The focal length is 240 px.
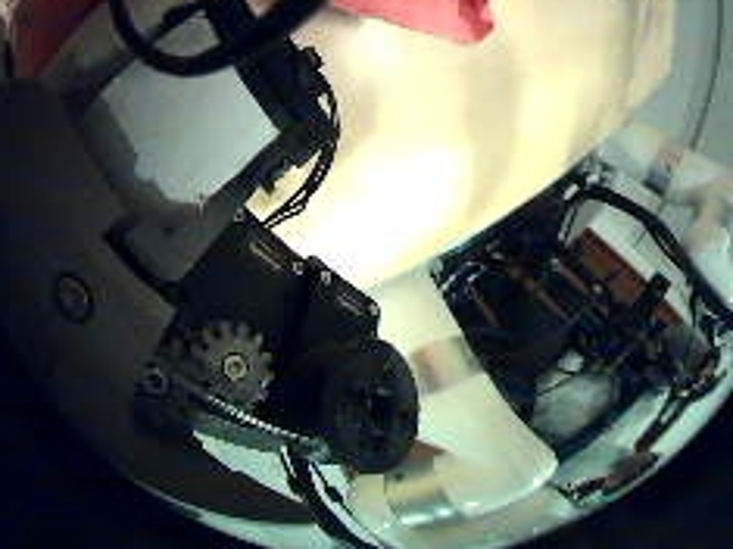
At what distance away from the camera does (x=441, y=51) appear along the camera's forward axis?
0.08 meters

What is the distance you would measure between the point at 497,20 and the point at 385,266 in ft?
0.72

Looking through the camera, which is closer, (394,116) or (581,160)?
(394,116)

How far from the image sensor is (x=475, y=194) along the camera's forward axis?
0.19 metres

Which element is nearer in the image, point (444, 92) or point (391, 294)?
point (444, 92)

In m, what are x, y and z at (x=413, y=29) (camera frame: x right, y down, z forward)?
(0.021, -0.107, 0.065)

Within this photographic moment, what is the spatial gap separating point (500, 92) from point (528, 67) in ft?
0.11

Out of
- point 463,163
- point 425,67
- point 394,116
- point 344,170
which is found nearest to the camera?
point 425,67

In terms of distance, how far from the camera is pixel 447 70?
8.9 cm

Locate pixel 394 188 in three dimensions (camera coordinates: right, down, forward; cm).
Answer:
(1.9, -5.6, 15.5)

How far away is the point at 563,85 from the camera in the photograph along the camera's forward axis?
0.11 m

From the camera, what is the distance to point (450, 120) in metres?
0.12

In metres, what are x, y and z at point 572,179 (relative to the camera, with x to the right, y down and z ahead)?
(0.381, -0.121, 0.327)

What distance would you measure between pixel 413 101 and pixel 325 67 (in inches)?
2.11

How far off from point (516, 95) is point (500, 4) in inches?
2.70

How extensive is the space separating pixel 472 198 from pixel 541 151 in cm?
8.8

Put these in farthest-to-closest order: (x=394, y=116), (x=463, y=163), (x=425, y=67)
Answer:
(x=463, y=163) → (x=394, y=116) → (x=425, y=67)

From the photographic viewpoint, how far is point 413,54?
7.8 cm

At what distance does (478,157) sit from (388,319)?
0.18 meters

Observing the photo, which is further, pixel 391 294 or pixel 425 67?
pixel 391 294

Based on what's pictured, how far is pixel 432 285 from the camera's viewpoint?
284 millimetres

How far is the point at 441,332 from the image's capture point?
24.4 cm

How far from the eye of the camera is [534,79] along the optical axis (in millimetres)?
104
